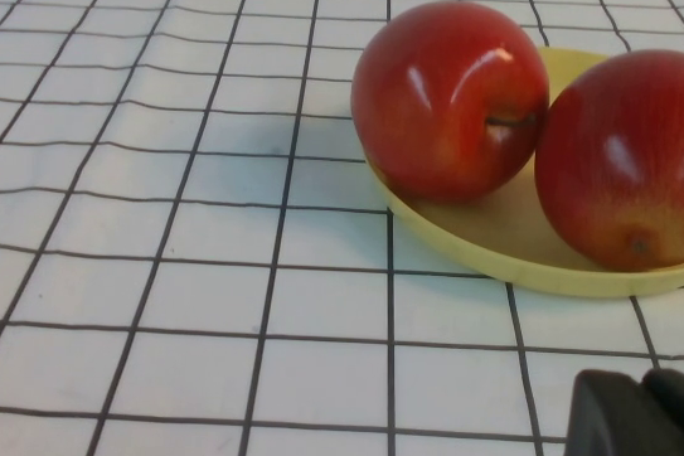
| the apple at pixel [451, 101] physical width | 8.1 cm. |
